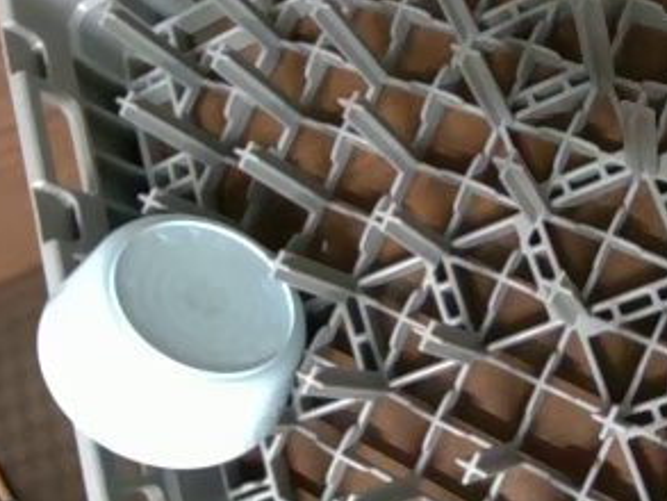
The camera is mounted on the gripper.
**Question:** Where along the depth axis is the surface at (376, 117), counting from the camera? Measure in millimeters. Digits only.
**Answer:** 334

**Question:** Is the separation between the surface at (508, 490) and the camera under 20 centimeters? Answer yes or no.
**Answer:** no

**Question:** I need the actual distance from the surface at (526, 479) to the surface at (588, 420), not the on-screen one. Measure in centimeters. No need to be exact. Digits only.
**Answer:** 4

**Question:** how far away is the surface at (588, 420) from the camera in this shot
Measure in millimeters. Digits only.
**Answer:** 333

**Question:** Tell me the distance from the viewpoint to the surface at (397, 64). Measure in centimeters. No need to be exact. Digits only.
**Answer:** 41

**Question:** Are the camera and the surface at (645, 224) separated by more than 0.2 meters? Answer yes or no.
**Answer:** yes

